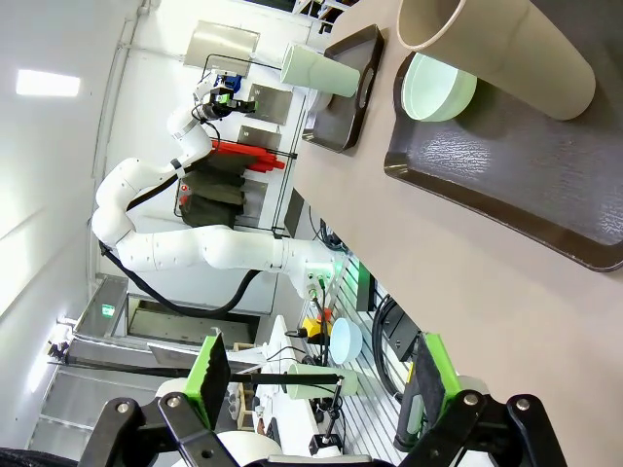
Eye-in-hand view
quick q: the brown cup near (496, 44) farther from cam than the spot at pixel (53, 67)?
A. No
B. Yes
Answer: A. No
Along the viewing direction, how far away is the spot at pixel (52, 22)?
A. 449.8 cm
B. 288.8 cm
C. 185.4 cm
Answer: C. 185.4 cm
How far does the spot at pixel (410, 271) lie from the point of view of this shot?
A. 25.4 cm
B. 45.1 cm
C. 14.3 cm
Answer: B. 45.1 cm
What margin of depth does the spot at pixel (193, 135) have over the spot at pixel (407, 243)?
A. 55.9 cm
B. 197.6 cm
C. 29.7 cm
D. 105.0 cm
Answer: A. 55.9 cm
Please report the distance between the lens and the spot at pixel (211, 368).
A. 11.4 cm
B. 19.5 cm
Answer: A. 11.4 cm
